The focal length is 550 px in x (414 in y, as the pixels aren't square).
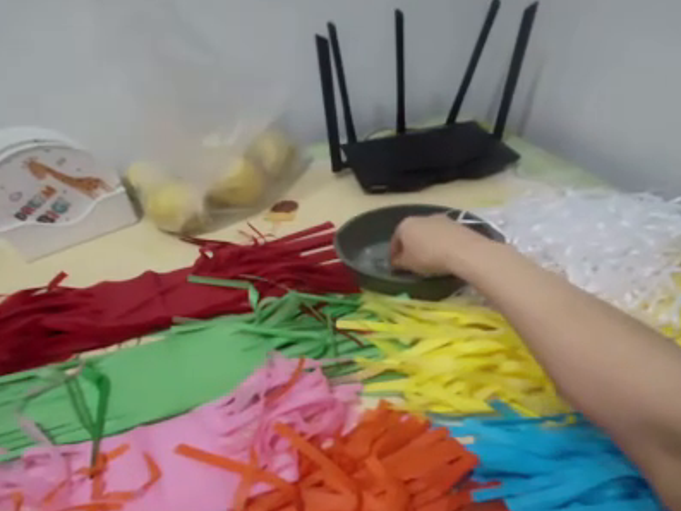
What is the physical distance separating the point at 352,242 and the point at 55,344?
0.35 m

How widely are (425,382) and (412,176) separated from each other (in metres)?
0.43

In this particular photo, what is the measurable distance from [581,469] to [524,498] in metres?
0.05

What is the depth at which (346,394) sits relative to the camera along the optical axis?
44.7 centimetres

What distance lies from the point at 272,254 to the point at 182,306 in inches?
4.95

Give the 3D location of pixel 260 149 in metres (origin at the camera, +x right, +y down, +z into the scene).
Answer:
(-0.103, -0.173, 0.724)

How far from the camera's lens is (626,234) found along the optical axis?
1.884ft

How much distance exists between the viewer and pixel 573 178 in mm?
775

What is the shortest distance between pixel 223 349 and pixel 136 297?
5.88 inches

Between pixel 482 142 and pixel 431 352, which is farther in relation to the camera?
pixel 482 142

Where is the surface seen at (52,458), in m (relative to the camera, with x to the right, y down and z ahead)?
(-0.236, 0.219, 0.397)

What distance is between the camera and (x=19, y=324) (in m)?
0.52

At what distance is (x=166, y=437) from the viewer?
422 millimetres

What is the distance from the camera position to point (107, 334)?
53.2 centimetres

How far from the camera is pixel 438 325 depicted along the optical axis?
49.8 centimetres

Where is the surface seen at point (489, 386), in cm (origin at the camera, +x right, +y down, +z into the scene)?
(12.3, 14.5, 44.8)

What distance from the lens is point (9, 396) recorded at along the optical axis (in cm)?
45.8

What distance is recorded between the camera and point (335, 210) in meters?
0.73

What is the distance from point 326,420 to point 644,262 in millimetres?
370
